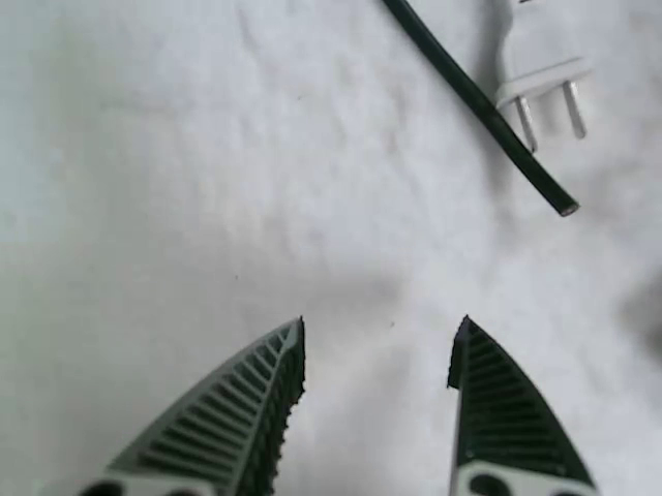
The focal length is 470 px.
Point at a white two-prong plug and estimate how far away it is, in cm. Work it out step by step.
Location: (539, 59)
Endpoints: (498, 75), (582, 75)
Span in pixels = 582 − 498 = 84 px
Real span ≈ 2.1 cm
Distance = focal length × real span / span in pixels = 470 × 2.1 / 84 = 11.8 cm
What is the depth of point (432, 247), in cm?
13.9
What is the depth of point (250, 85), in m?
0.142
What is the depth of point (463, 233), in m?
0.137
